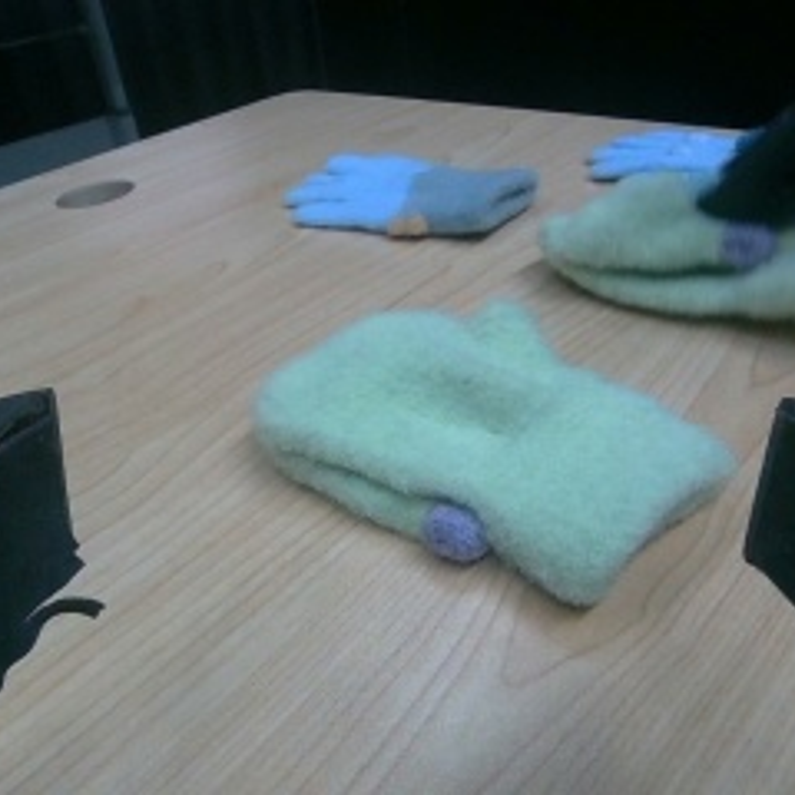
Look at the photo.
line length the fuzzy blue glove at (392, 193) to the matching green mitten at (472, 438) (metres) = 0.208
the matching green mitten at (472, 438) width estimate (metres) = 0.101
camera range to the fuzzy blue glove at (392, 193) (metres) = 0.355
